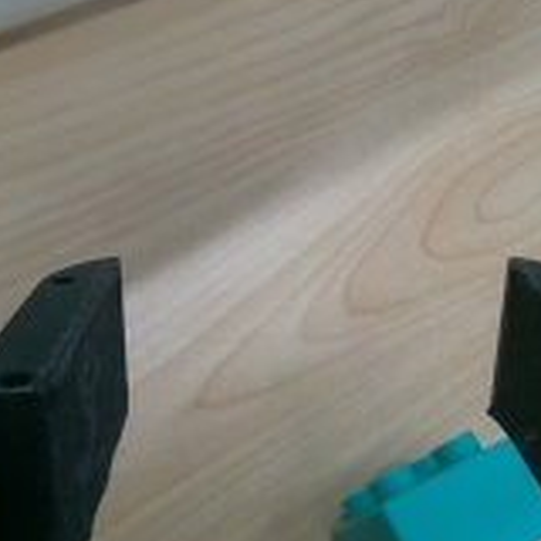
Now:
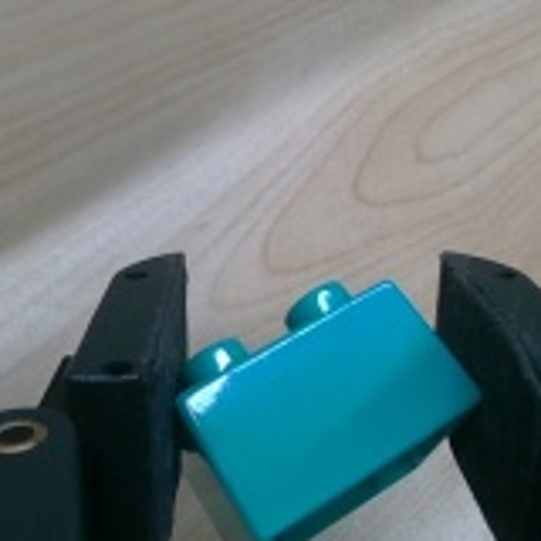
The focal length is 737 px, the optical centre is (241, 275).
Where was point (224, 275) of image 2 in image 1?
[312, 313]
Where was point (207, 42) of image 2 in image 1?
[299, 112]
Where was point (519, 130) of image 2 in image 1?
out of view
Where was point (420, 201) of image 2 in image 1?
[480, 256]
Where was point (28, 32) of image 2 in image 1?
[150, 100]
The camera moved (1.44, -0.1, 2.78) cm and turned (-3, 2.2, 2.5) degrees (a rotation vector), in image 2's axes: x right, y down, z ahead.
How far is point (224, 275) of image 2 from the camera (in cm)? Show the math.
Same point in image 1: (312, 313)
Lens distortion: small
Without the rotation = (312, 313) rotated by (3, -2.2, -2.5) degrees = (284, 272)
Shift in x = 284 − 224 = 60 px
Pixels from centre = 284 − 241 = 43 px
Depth = (focal length × move right − pixels from centre × move ahead) ÷ shift = (737 × 1.44 − 43 × 2.78) ÷ 60 = (1061.28 − 119.54) ÷ 60 = 941.74 ÷ 60 = 15.7 cm
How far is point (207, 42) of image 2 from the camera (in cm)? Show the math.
Same point in image 1: (299, 112)
Lens distortion: small
Without the rotation = (299, 112) rotated by (3, -2.2, -2.5) degrees = (263, 70)
Shift in x = 263 − 207 = 56 px
Pixels from centre = 263 − 241 = 22 px
Depth = (focal length × move right − pixels from centre × move ahead) ÷ shift = (737 × 1.44 − 22 × 2.78) ÷ 56 = (1061.28 − 61.16) ÷ 56 = 1000.12 ÷ 56 = 17.9 cm
